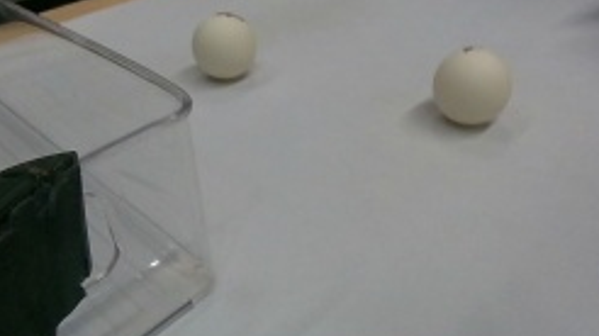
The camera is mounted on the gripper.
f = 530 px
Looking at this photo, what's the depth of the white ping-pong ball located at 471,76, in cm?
Estimated at 26.0 cm.

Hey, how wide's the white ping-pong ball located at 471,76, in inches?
roughly 1.4 in

